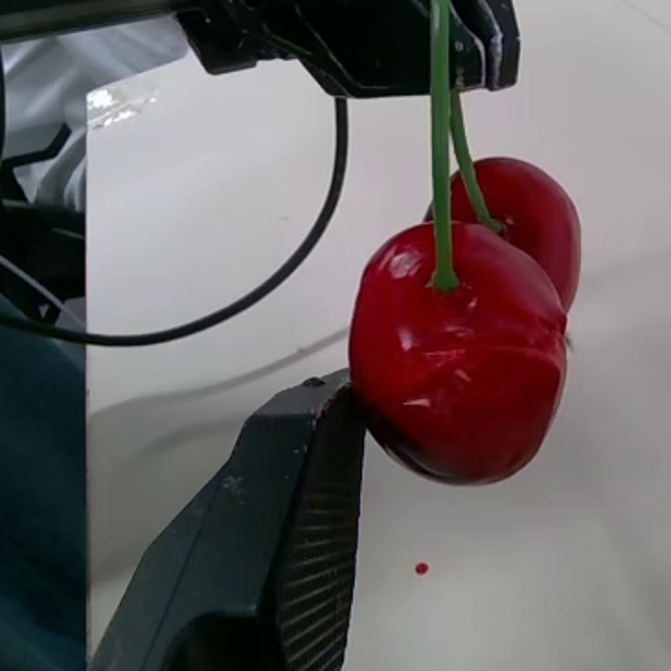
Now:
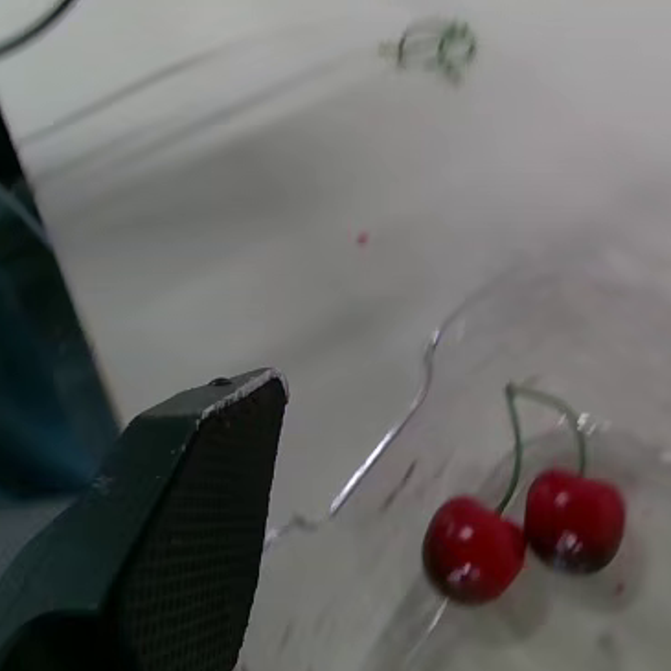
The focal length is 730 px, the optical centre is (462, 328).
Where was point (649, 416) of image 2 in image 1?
out of view
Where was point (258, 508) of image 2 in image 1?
on the gripper
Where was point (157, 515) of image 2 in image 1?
on the gripper
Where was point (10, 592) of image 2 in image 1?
on the gripper
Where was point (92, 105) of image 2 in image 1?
[165, 326]
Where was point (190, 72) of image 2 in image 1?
[269, 297]
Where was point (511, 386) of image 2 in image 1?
out of view
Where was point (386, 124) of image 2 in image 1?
hidden
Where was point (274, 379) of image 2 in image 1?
on the gripper
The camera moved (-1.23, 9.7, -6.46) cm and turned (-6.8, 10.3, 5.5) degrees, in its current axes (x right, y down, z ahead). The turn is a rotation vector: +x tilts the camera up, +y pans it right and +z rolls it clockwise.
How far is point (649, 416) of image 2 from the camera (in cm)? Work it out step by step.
Match in image 1: out of view, so can't triangulate
Estimated depth ≈ 25.2 cm
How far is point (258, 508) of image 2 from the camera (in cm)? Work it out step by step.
Match in image 1: it moves with the camera, so can't triangulate
Estimated depth ≈ 8.8 cm
